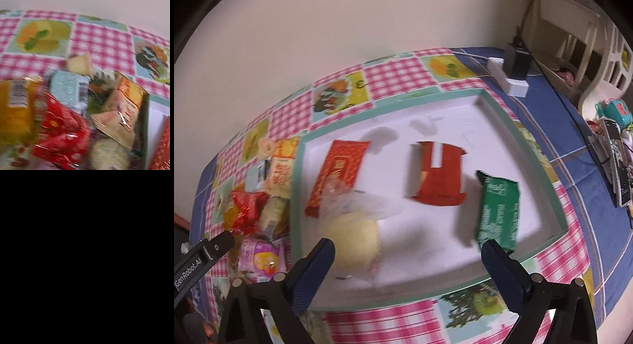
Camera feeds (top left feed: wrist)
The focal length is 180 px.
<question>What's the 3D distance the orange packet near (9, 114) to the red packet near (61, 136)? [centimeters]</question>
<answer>6.3 centimetres.</answer>
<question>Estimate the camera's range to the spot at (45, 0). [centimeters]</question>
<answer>38.8 centimetres.</answer>
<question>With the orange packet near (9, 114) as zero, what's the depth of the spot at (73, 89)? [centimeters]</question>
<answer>5.6 centimetres.</answer>
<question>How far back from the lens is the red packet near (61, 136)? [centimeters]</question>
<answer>16.1 centimetres.</answer>
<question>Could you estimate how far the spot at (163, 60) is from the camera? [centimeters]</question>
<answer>35.3 centimetres.</answer>
